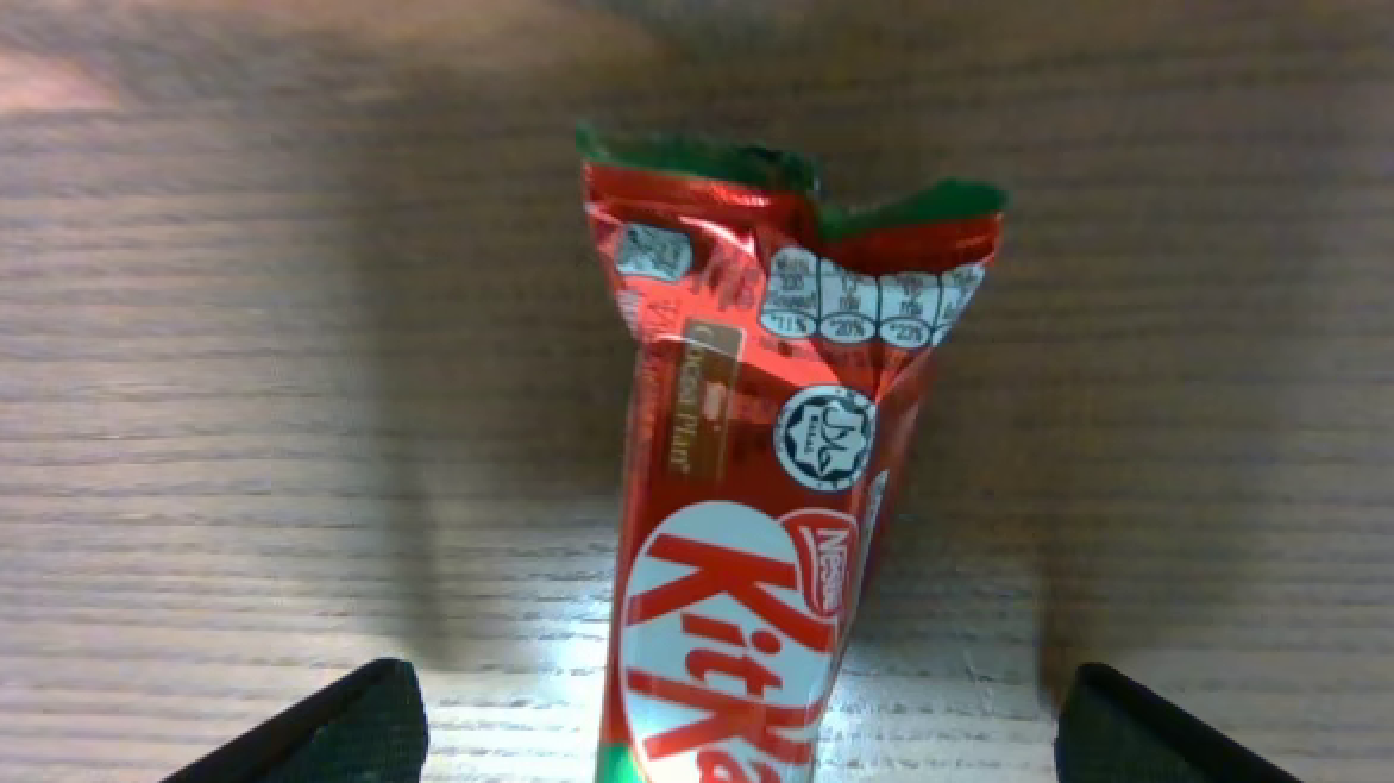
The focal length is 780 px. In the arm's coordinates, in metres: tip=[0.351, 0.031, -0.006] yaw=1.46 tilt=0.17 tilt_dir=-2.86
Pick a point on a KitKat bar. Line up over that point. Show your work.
KitKat bar: at (793, 298)
Going straight down, the gripper lands at: (726, 702)
Gap right in the image ≈ 0.006 m
Gap up in the image ≈ 0.051 m
Image right, in the arm's axes = (cos(yaw), sin(yaw)) = (cos(1.46), sin(1.46)) = (0.111, 0.994)
Image up, in the arm's axes = (-sin(yaw), cos(yaw)) = (-0.994, 0.111)
Move = gap right × image right + gap up × image up = 0.006 × (0.111, 0.994) + 0.051 × (-0.994, 0.111) = (-0.050, 0.012) m
New position = tip + move = (0.351, 0.031) + (-0.050, 0.012) = (0.301, 0.043) m
Distance to move = √((-0.050)² + 0.012²) = 0.051 m
Lined up before the move (within 0.02 m)? 0.051 ≥ 0.02, so no
